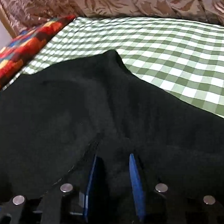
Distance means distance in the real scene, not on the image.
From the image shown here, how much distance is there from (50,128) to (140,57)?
0.546 ft

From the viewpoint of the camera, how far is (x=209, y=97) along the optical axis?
152 millimetres

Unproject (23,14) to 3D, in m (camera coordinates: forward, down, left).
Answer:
(0.604, -0.507, 0.448)

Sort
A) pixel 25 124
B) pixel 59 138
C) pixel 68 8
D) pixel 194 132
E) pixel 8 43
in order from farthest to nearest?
pixel 8 43
pixel 68 8
pixel 25 124
pixel 59 138
pixel 194 132

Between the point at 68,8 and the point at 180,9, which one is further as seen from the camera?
the point at 68,8

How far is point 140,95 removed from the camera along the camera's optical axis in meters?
0.14

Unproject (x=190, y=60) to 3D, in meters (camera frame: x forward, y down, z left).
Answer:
(0.199, -0.075, -0.112)

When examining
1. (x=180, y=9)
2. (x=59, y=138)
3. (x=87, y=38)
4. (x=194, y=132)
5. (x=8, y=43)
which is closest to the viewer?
(x=194, y=132)

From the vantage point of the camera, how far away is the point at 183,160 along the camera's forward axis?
0.327ft

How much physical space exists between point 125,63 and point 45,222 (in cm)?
22.7

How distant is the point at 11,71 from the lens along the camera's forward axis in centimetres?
41.4

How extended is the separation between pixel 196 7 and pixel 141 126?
0.32m

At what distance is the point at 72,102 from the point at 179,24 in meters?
0.28

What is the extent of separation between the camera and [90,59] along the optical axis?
0.20 meters

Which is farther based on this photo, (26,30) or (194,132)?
(26,30)

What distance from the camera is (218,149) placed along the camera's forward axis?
0.09m

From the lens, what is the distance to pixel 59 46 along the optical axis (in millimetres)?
435

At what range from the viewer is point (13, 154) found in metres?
0.17

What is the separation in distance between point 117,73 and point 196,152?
4.22 inches

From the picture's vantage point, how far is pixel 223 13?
229 mm

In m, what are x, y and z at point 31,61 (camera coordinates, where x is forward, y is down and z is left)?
(0.441, -0.162, 0.255)

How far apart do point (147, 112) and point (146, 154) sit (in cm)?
3.6
